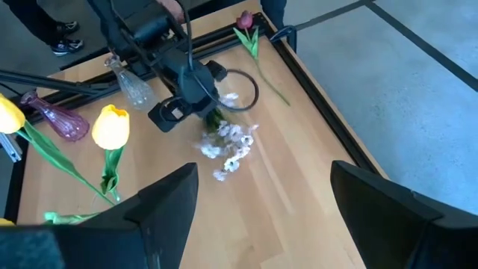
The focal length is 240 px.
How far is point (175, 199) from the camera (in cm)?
7.9
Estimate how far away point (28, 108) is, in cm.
68.1
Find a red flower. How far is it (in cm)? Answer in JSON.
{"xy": [244, 21], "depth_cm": 68.0}
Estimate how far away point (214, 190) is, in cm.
48.9
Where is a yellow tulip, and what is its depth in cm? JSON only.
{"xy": [110, 133], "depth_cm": 23.7}
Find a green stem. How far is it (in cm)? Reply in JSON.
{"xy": [271, 86], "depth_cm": 60.1}
